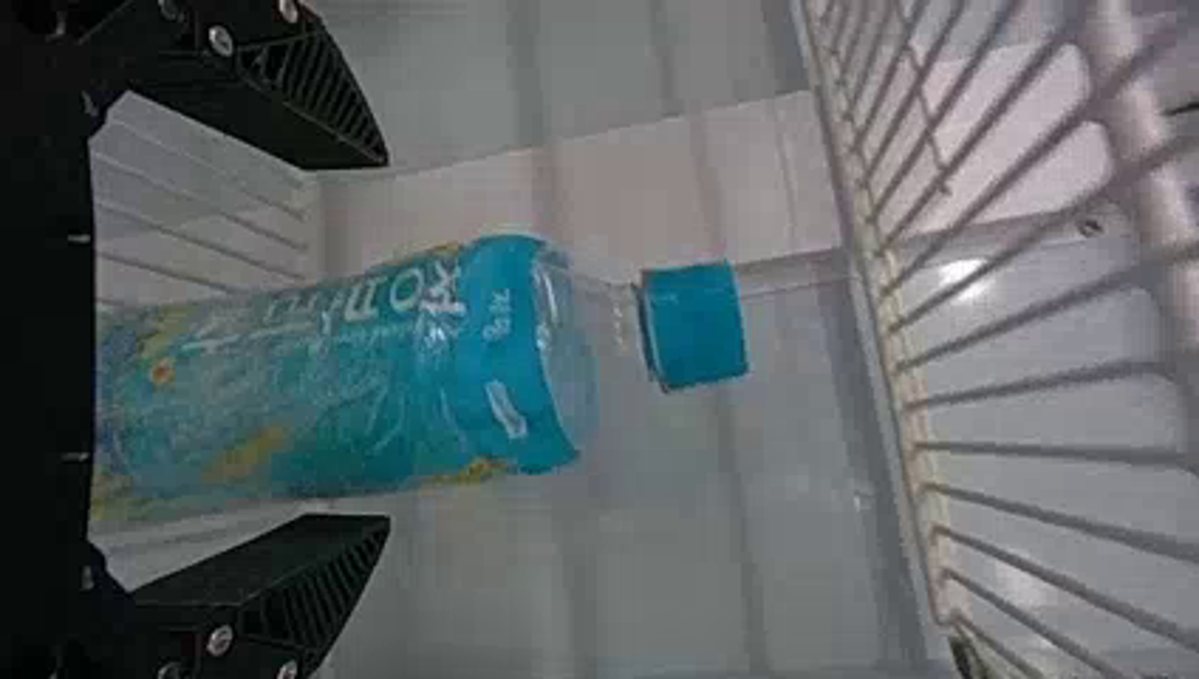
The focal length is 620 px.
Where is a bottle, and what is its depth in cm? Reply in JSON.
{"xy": [405, 374], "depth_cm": 13.7}
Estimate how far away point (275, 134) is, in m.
0.147
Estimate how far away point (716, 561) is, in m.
0.294
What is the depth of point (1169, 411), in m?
0.267
